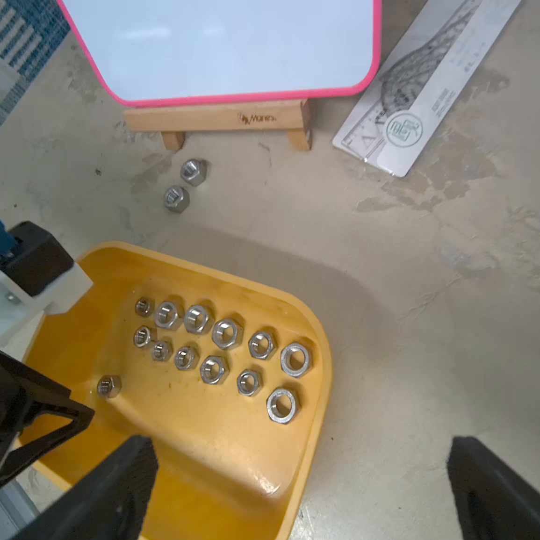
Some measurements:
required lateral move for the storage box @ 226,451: Left
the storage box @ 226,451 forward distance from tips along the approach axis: 0.108 meters
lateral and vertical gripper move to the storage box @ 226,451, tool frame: 0.062 meters left and 0.145 meters down
